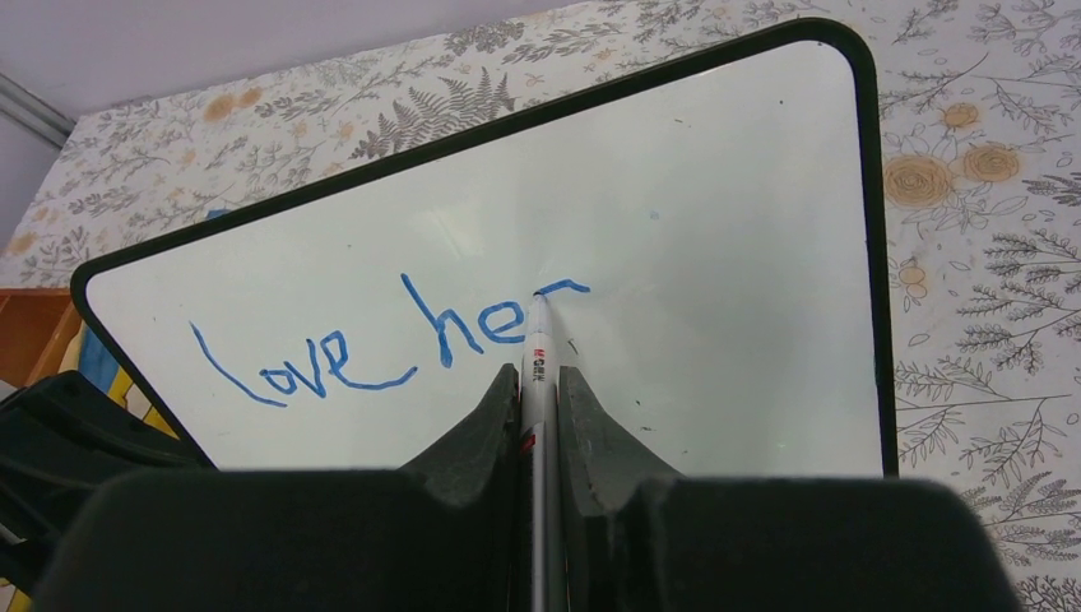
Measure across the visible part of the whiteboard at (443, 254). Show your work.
Physical span: about 28.0 cm
Edges: (100, 260), (878, 248)
Span in pixels = sqrt((878 - 100)^2 + (260 - 248)^2) = 778 px
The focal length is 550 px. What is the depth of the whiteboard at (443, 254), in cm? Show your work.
Distance = focal length * physical span / span in pixels = 550 * 28.0 / 778 = 19.8 cm
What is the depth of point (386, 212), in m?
0.187
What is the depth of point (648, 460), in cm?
8.4
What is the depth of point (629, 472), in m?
0.078
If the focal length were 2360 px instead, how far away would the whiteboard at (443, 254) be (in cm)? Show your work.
Distance = focal length * physical span / span in pixels = 2360 * 28.0 / 778 = 84.9 cm
